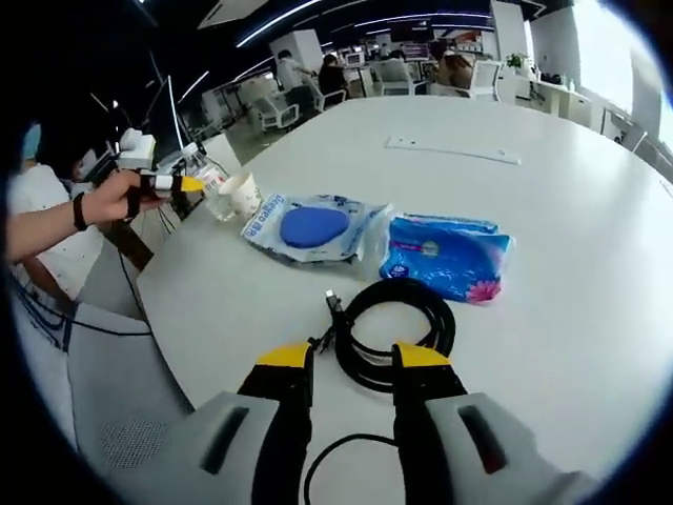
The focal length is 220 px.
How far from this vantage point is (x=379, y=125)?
1.833ft

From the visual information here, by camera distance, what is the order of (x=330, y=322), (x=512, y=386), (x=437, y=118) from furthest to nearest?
(x=437, y=118)
(x=330, y=322)
(x=512, y=386)

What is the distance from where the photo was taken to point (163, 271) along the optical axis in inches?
14.19

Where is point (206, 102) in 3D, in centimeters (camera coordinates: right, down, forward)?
(-339.1, -346.8, 371.4)

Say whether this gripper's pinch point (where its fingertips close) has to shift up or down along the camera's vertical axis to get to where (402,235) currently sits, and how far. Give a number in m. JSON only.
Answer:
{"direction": "up", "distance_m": 0.067}

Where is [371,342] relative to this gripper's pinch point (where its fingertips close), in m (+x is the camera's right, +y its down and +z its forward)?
(0.011, 0.032, 0.059)

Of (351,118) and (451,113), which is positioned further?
(351,118)

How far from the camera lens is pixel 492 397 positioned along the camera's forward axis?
0.119 metres

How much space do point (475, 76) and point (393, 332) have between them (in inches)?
92.63

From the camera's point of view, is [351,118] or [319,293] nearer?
[319,293]

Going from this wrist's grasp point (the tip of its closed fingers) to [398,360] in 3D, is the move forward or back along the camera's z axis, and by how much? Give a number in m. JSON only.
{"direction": "back", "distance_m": 0.035}

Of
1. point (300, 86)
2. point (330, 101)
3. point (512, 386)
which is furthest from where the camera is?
point (300, 86)

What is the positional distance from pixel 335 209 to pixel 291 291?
0.438 ft

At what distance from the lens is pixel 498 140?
0.378 metres

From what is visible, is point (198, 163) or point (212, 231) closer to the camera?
point (198, 163)

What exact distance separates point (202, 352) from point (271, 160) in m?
0.524

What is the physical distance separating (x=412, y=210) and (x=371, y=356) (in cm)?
19.3

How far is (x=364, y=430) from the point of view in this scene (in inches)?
5.19

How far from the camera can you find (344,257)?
23.4cm

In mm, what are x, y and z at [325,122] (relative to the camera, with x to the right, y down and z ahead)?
(-79, -451, 721)

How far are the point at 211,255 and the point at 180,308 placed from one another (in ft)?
0.371

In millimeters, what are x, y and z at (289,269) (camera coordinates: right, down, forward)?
(-72, 30, 272)

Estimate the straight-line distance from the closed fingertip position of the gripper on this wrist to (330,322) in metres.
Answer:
0.089

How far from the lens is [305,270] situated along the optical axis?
10.41 inches

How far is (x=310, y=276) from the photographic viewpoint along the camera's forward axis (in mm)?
256

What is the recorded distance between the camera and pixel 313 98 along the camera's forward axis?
2607 mm

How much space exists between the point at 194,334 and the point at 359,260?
247 mm
